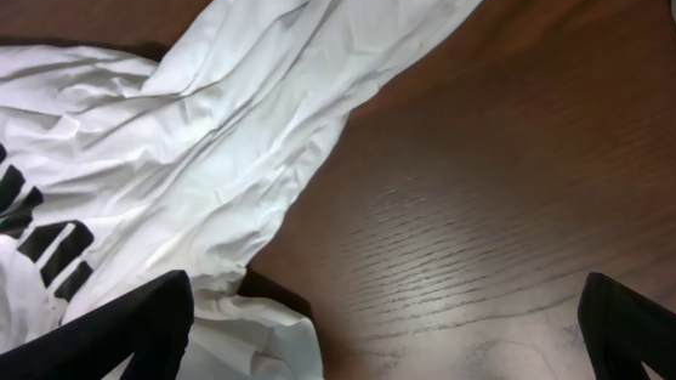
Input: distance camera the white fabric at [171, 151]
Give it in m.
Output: 0.286 m
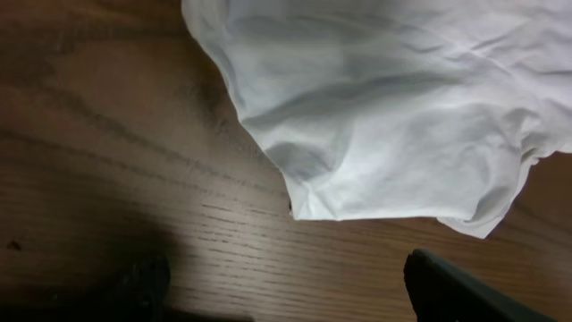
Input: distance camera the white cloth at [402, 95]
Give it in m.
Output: 0.172 m
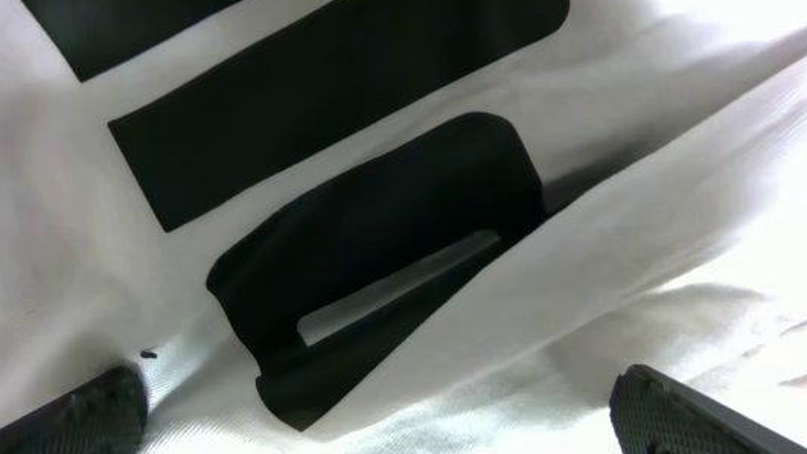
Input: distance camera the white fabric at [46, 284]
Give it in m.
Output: 0.091 m
